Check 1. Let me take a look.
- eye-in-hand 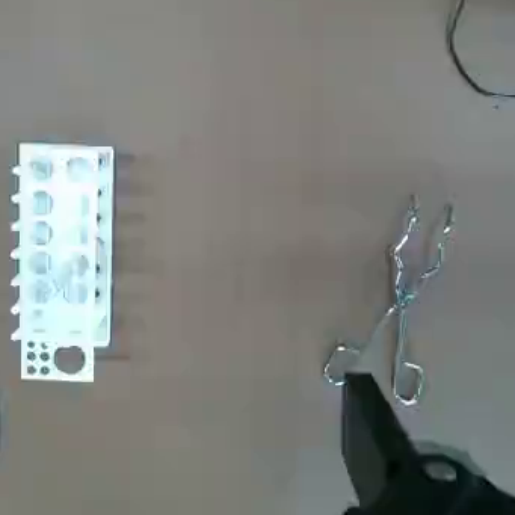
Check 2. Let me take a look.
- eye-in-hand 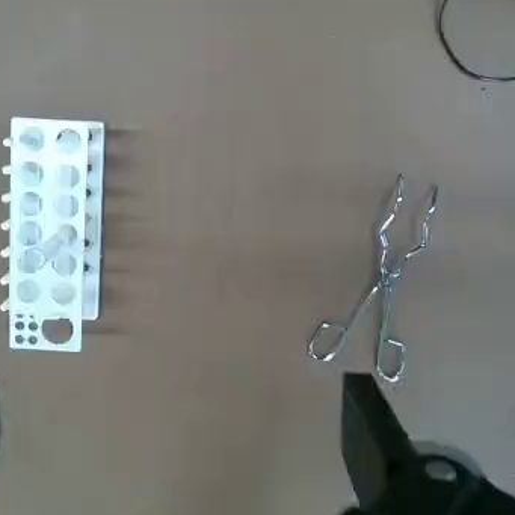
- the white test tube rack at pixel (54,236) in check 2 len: 21.9 cm.
